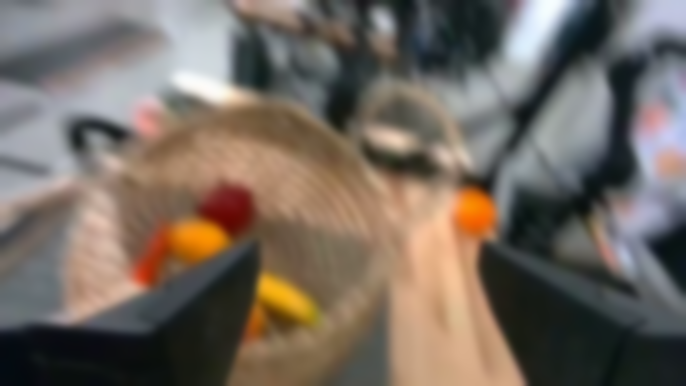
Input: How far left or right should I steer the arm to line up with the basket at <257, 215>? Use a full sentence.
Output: Taken left-right from the claw, the basket at <257, 215> is located 14.6 centimetres left.
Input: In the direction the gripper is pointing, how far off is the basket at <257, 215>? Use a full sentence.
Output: The forward offset of the basket at <257, 215> from the gripper's fingertips along the tool axis is 39.6 centimetres.
